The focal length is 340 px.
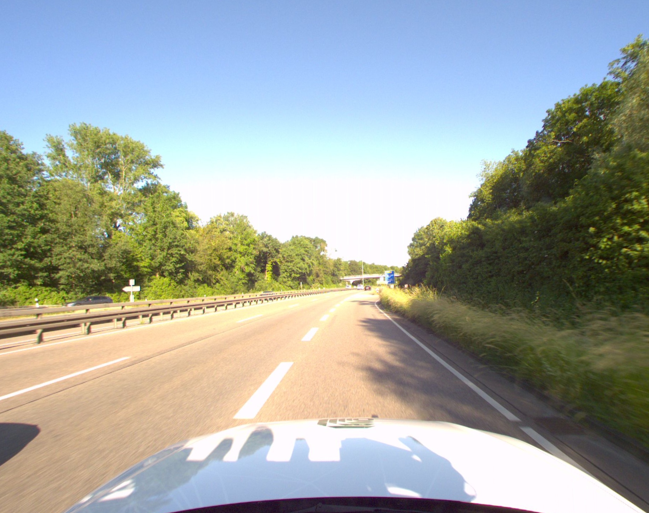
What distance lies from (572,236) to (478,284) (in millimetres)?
7055

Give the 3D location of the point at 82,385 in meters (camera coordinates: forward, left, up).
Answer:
(5.62, 3.91, -2.07)

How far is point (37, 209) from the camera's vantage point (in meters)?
40.1

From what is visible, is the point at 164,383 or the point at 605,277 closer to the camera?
the point at 164,383

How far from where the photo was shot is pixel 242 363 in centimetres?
690

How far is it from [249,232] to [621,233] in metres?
75.6

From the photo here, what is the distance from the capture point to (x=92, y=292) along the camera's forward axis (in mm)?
48122

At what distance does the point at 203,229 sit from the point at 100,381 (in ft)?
231

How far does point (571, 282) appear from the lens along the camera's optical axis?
10.8 meters

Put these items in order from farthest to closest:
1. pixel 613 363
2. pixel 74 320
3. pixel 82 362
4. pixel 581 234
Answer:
pixel 74 320
pixel 581 234
pixel 82 362
pixel 613 363

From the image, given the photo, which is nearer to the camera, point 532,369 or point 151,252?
point 532,369

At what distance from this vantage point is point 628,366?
303cm

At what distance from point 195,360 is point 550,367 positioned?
651cm

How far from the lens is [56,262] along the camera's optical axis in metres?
41.1

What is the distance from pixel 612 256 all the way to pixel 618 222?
3.63 feet

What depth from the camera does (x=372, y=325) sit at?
515 inches

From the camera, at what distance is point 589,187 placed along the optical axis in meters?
10.1

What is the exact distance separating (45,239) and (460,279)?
44318 mm

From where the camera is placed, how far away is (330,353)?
7.73 metres

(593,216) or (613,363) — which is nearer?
(613,363)

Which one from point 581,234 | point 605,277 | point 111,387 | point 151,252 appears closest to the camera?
point 111,387

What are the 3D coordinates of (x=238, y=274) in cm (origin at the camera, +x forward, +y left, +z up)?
(8027, 1968, -441)

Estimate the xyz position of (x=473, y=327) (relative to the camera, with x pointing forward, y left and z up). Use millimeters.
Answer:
(6273, -2829, -1326)
